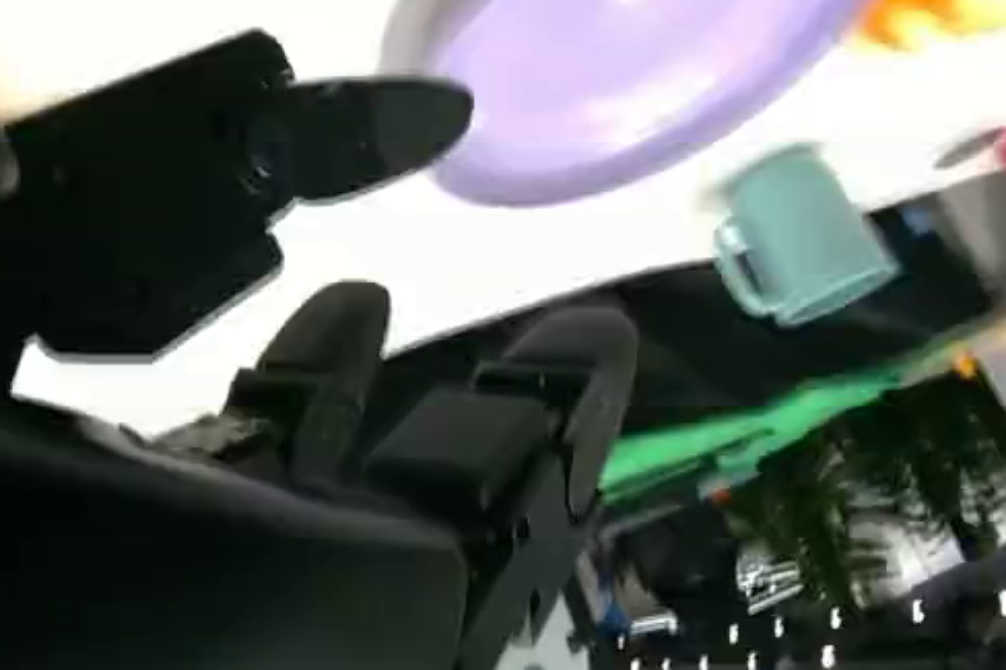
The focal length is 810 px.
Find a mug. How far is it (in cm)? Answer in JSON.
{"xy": [792, 240], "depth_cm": 51.1}
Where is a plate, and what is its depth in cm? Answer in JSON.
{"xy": [668, 19], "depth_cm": 33.3}
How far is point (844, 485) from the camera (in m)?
4.364
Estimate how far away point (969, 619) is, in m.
4.494
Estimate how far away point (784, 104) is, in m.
0.456
